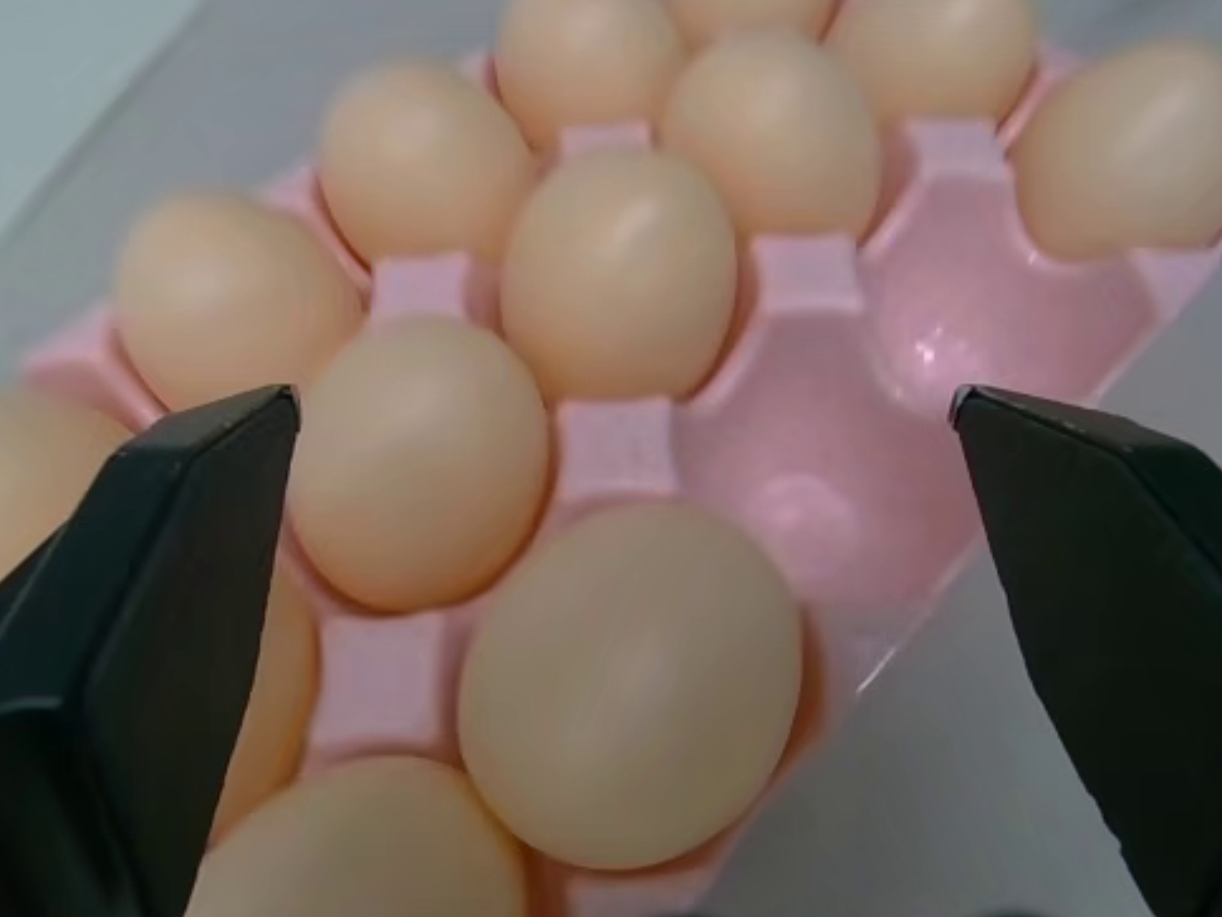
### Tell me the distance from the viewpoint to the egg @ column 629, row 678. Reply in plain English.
In this image, the depth of the egg @ column 629, row 678 is roughly 10.7 cm.

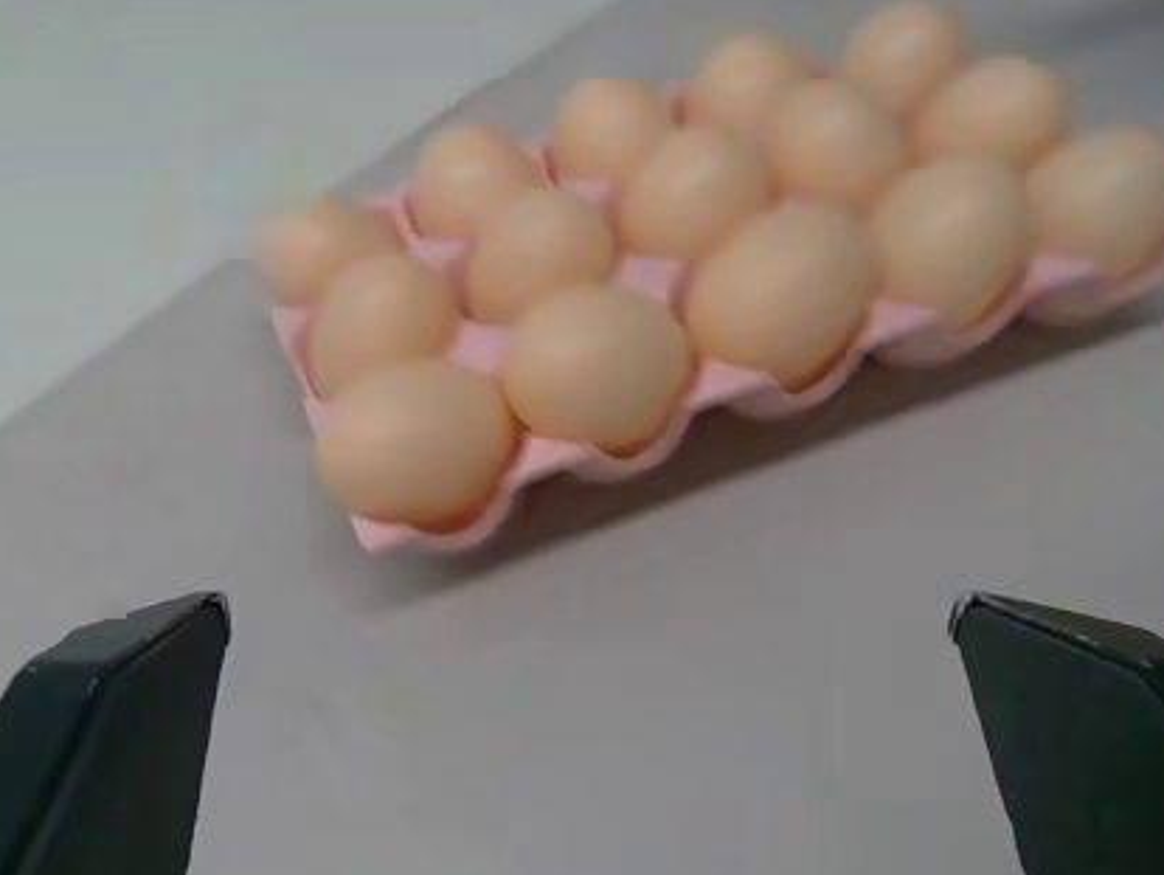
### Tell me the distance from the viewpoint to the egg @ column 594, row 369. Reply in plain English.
In this image, the depth of the egg @ column 594, row 369 is roughly 24.7 cm.

